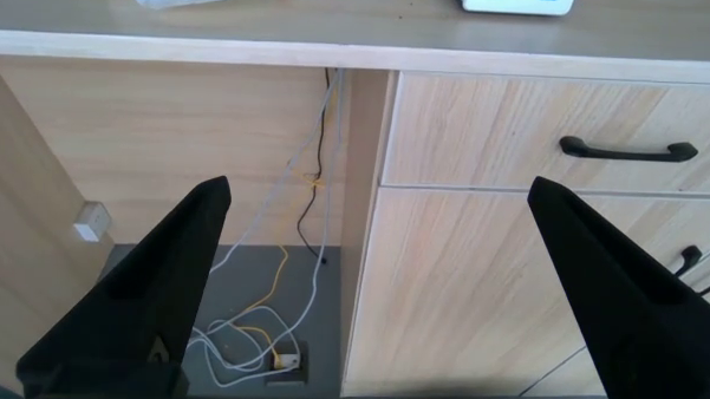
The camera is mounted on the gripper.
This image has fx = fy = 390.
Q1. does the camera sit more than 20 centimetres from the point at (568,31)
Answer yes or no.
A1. Yes.

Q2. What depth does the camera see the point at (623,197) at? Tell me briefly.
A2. I'd say 43.9 centimetres.

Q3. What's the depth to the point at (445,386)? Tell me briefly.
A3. Approximately 89.9 centimetres.

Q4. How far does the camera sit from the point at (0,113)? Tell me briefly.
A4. The depth is 81.6 centimetres.

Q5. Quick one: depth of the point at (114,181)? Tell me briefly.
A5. It's 104.9 centimetres away.

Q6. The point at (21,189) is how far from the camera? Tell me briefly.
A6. Close to 87.6 centimetres.

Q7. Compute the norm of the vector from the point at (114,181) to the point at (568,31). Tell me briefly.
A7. Estimated: 110.4 centimetres.

